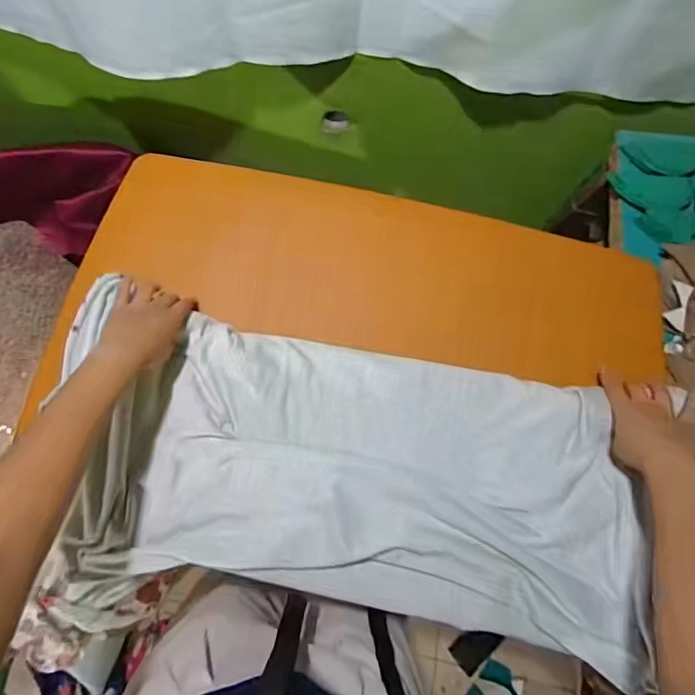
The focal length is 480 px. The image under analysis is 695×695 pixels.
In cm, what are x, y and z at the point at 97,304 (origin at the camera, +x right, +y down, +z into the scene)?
(-29.3, -5.2, 54.4)

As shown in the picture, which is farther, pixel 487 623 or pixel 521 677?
pixel 521 677

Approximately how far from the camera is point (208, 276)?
29.84 inches

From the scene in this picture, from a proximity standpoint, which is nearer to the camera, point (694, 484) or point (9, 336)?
point (694, 484)

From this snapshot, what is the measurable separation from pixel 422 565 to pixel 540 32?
2.475 feet

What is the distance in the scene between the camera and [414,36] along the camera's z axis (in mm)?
741

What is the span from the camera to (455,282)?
29.95 inches

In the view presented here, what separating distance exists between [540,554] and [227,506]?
339 millimetres

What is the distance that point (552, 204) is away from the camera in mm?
1147

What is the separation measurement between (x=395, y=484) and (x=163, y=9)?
78.6cm

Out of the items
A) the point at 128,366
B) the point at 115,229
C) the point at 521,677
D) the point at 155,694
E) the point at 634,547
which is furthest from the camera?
the point at 521,677

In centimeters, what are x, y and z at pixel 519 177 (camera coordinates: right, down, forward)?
(40.4, -40.8, 113.1)

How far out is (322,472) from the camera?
1.768ft

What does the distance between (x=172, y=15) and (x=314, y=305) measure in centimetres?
52.1

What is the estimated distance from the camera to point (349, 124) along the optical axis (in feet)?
3.321

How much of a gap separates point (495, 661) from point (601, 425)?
0.911 metres

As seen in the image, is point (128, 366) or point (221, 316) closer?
point (128, 366)

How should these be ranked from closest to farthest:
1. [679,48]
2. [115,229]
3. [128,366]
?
[128,366]
[115,229]
[679,48]

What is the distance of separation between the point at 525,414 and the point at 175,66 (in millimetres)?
780

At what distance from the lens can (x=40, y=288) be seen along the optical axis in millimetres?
852

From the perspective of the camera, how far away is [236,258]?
30.34 inches

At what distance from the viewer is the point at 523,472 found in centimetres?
57.4

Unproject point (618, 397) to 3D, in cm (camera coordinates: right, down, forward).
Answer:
(30.7, 5.2, 57.9)
